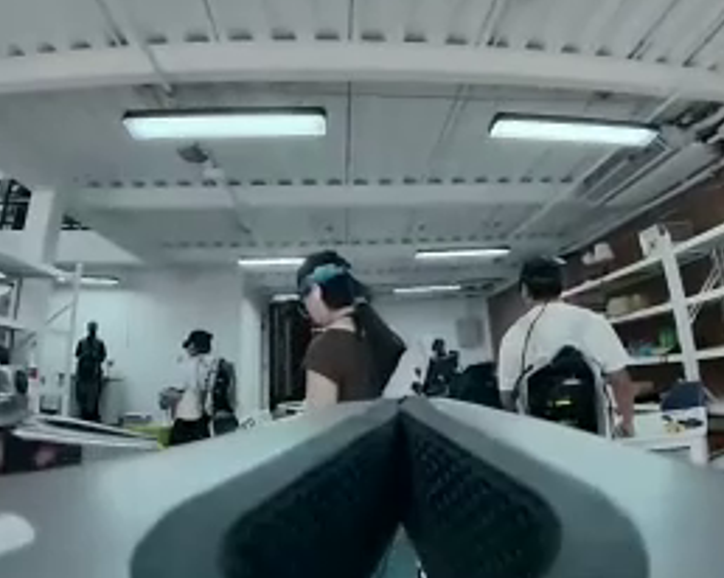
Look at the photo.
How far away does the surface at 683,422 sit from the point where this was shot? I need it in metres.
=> The surface at 683,422 sits about 1.638 metres away.
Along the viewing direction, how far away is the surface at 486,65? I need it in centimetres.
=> It's 198.1 centimetres away.
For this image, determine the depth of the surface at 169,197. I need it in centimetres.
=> Close to 378.1 centimetres.
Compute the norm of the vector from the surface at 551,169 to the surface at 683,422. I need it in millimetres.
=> Best guess: 2699 millimetres.
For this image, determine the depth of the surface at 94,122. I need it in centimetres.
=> Maybe 266.8 centimetres.
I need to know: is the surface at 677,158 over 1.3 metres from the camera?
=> yes
